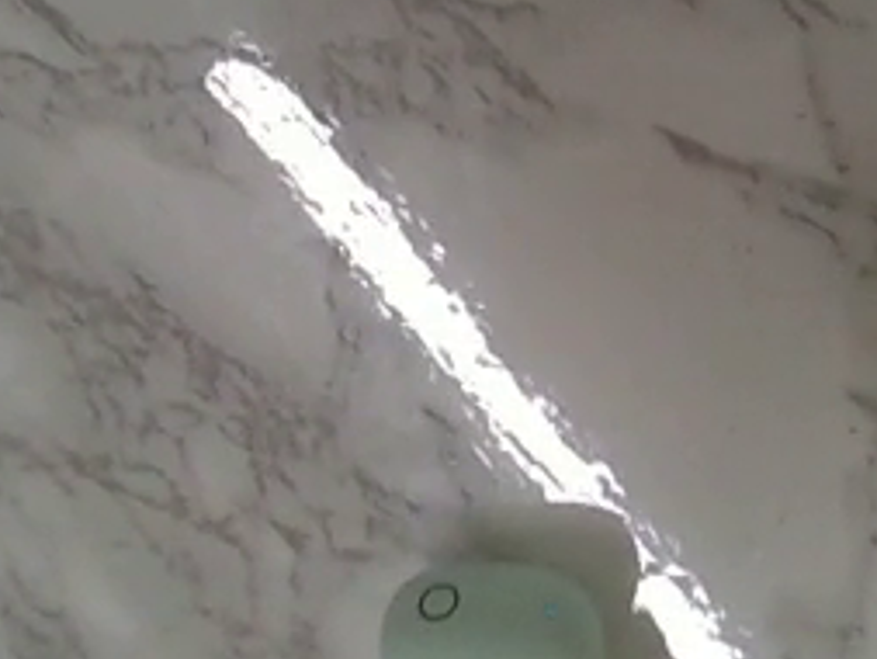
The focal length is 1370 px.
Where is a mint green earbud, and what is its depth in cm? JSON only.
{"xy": [490, 646], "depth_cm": 12.6}
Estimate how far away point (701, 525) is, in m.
0.128
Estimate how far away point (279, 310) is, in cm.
13.8
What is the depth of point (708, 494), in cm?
12.7
